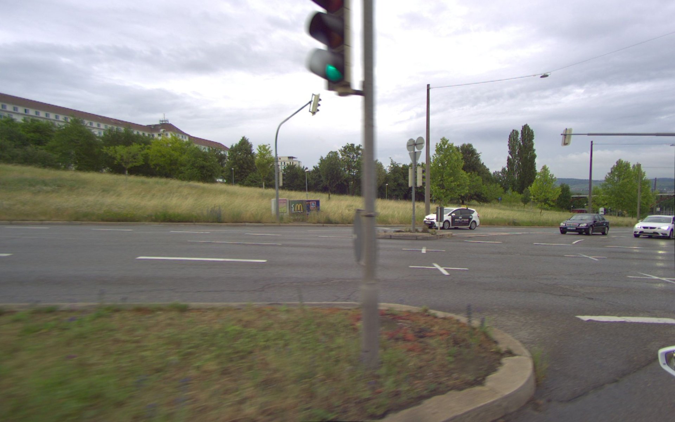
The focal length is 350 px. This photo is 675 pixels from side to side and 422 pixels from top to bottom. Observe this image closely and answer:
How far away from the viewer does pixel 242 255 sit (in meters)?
8.40

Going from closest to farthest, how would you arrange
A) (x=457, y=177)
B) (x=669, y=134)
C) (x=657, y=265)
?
(x=657, y=265) → (x=669, y=134) → (x=457, y=177)

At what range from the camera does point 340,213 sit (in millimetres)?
23846

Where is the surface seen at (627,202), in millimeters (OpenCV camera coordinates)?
(56161, -2113, 67664)

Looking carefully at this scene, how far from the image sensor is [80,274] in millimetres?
5999

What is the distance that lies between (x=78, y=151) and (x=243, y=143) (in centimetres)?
2913

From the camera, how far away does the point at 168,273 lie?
21.0 ft

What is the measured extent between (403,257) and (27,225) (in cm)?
1360

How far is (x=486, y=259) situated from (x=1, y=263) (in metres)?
10.9

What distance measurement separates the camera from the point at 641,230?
70.8 ft

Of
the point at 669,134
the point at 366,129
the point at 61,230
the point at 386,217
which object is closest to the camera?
the point at 366,129

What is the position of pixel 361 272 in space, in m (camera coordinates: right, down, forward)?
(0.46, 1.17, 7.16)

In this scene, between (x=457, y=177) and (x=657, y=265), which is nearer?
(x=657, y=265)

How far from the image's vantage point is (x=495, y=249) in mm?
11640

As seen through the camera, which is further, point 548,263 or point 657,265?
point 657,265

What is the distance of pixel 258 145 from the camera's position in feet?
131

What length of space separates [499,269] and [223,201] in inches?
791

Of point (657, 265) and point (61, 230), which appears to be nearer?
point (657, 265)

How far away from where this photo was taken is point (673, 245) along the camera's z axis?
1526 centimetres

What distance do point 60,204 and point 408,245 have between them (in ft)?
55.8

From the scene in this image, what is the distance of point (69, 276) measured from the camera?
5.83 metres

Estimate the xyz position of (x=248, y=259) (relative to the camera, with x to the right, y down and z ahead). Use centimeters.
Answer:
(-211, 100, 797)

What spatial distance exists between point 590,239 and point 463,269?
12.6 metres
